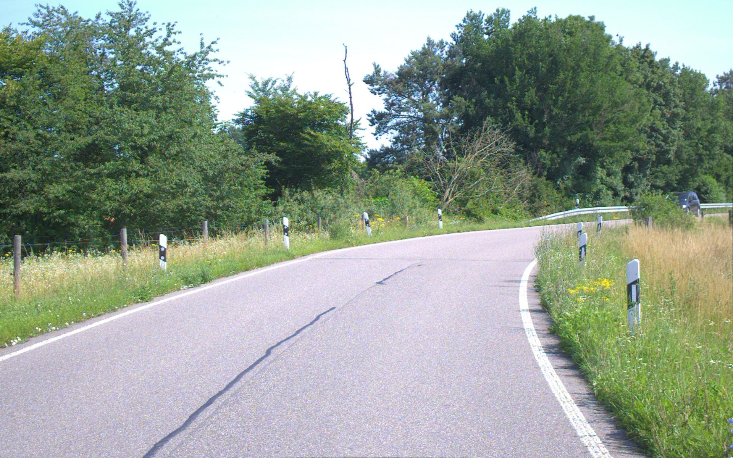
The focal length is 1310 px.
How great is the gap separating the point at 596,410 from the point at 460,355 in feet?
11.4

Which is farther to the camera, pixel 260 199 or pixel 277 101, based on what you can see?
pixel 277 101

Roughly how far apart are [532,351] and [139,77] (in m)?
41.8

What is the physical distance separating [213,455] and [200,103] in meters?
45.9

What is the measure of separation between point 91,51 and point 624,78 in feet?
115

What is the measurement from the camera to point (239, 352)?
1336 cm

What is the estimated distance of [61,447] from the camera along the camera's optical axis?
8.31m

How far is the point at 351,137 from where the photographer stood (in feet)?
196

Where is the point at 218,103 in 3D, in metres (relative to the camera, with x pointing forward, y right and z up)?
(57.53, -6.42, 5.28)

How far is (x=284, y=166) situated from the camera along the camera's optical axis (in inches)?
2377

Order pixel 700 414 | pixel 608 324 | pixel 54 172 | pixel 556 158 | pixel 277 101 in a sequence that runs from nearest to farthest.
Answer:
pixel 700 414, pixel 608 324, pixel 54 172, pixel 277 101, pixel 556 158

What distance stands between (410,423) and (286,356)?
383 centimetres

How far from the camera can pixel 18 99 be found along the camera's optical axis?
48999mm

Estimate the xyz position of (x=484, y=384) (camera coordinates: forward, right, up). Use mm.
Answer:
(11165, 1030, -1355)

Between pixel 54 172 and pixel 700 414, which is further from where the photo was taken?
pixel 54 172

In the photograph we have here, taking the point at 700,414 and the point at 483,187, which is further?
the point at 483,187

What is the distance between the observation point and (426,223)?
52735mm

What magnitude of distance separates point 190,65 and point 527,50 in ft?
100.0

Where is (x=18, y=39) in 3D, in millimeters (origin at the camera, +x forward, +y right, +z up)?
(52157, -13794, 7338)

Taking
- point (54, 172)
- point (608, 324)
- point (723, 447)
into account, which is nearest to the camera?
point (723, 447)

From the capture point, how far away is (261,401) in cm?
992

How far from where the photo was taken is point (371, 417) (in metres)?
9.29

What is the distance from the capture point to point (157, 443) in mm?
8230
